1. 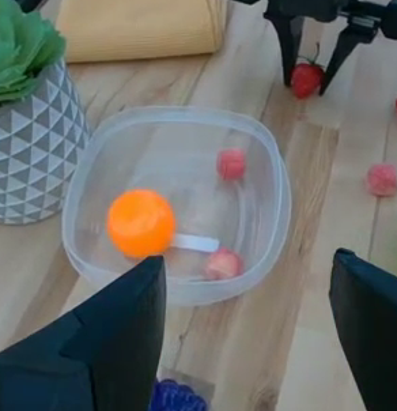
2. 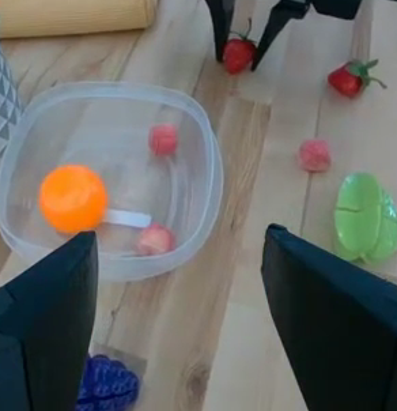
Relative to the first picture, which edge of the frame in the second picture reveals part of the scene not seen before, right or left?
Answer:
Right.
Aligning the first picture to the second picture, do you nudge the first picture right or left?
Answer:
Left.
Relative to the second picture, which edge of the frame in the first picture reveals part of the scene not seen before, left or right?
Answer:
Left.
